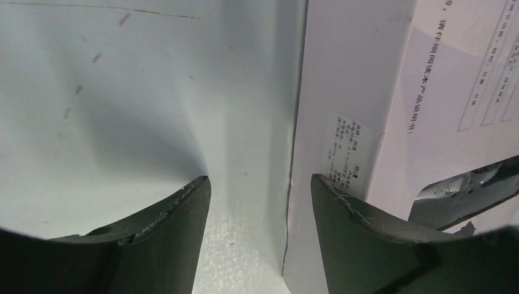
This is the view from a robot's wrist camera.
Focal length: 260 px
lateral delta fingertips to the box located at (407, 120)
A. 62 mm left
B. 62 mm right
B.
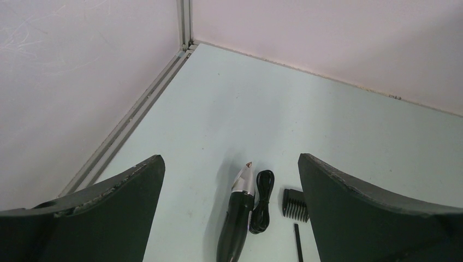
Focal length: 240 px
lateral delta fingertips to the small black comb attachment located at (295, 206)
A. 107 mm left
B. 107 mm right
B.
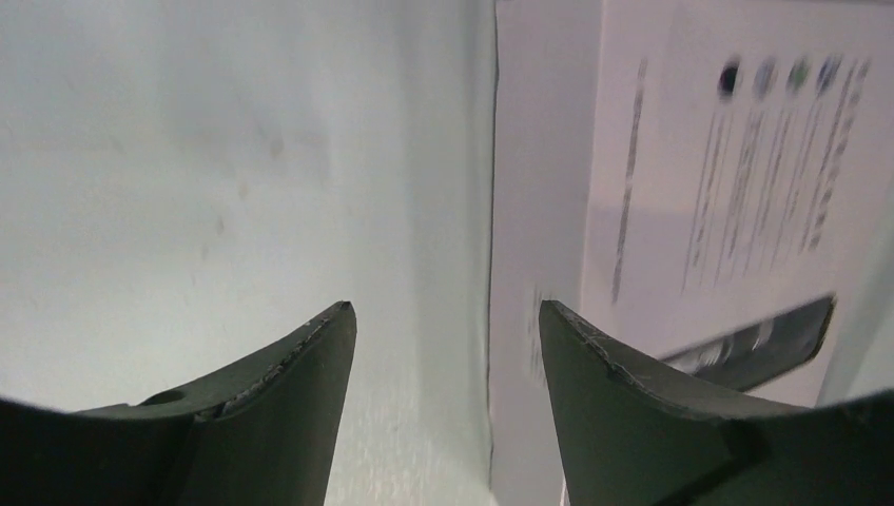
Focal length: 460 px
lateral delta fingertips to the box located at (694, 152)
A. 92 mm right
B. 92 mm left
A.
